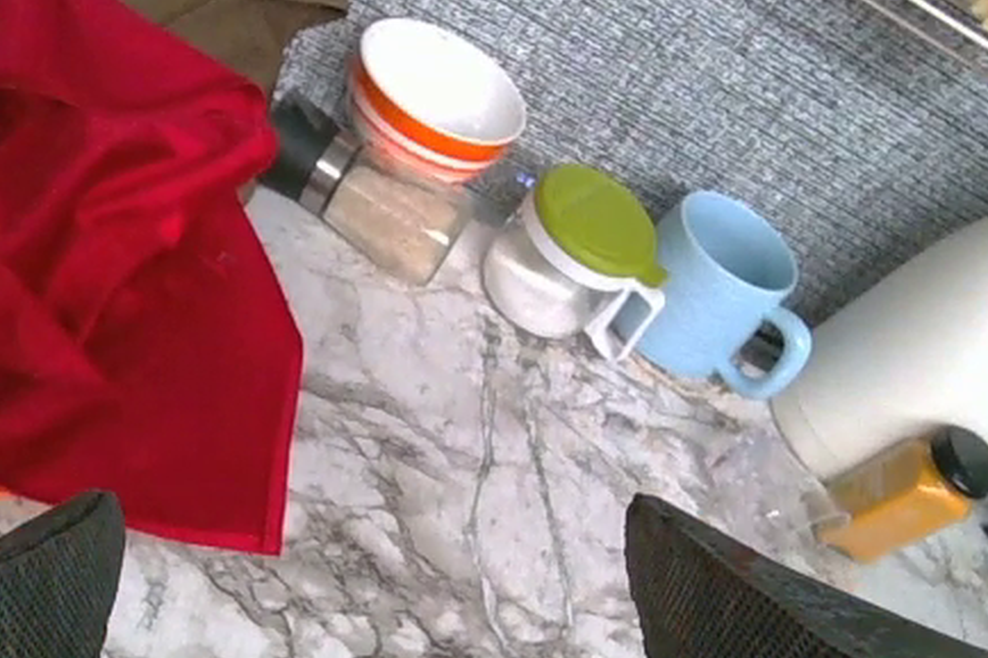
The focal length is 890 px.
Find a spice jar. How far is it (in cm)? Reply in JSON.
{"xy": [914, 490], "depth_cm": 53.2}
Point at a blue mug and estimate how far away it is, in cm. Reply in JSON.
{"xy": [731, 265], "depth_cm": 59.3}
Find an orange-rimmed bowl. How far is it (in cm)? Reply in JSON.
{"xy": [429, 87], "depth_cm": 57.9}
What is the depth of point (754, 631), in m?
0.10
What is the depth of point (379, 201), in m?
0.53
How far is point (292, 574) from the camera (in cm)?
42.5
